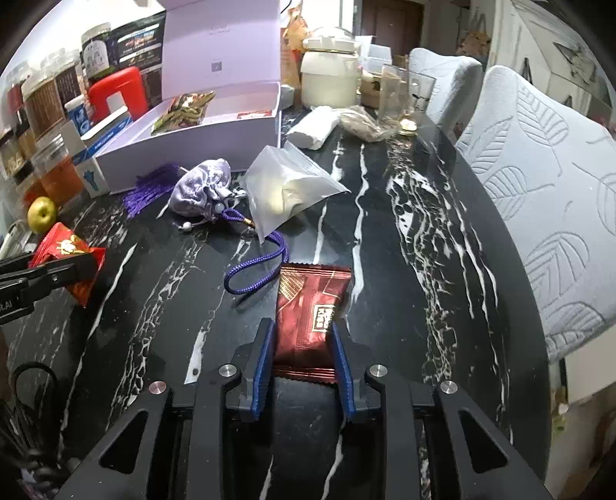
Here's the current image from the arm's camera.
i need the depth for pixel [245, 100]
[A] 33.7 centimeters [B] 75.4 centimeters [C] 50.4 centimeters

[A]

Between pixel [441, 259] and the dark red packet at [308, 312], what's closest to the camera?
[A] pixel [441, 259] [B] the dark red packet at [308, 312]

[B]

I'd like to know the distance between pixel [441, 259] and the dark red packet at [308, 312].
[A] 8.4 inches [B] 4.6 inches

[B]

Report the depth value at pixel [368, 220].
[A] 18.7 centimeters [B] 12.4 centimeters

[A]

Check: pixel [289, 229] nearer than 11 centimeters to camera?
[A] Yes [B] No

[B]

